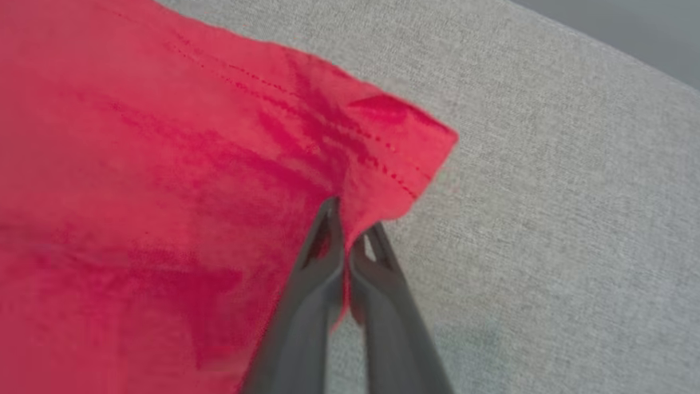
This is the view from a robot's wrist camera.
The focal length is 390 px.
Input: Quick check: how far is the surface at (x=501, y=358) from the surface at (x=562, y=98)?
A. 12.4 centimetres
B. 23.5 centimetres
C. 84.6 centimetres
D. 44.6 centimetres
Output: A
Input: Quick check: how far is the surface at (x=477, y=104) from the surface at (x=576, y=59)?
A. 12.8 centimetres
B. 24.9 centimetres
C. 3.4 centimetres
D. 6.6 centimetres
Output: D
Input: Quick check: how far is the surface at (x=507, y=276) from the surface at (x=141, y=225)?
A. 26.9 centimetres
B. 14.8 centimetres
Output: B
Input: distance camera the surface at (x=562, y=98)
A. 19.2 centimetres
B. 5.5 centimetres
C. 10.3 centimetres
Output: A
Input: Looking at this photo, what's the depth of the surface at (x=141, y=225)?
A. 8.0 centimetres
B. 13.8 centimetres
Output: B
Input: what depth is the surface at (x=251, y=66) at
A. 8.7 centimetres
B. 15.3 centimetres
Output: B
